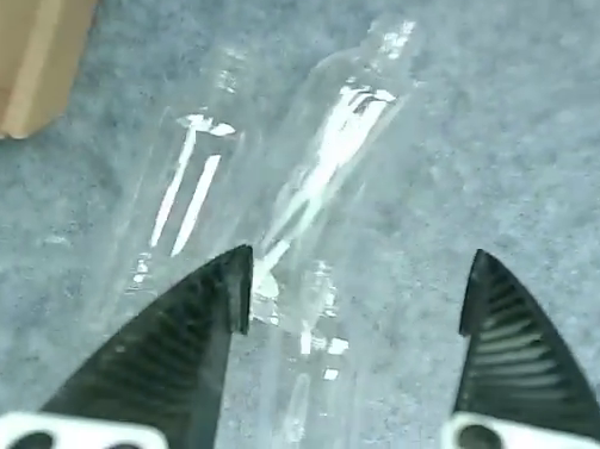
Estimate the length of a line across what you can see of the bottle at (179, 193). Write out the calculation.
Physical size ≈ 4.0 cm
Edges: (138, 178), (234, 214)
Size in the image = √((234 - 138)² + (214 - 178)²) = 103 px
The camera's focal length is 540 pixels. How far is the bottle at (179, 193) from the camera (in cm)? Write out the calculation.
Distance from the camera = focal length × physical size / size in the image = 540 × 4.0 / 103 = 21.0 cm
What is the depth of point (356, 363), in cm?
23.4
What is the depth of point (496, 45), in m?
0.207
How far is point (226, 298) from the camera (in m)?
0.106
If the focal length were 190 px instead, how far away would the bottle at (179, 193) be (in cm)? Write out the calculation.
Distance from the camera = focal length × physical size / size in the image = 190 × 4.0 / 103 = 7.4 cm
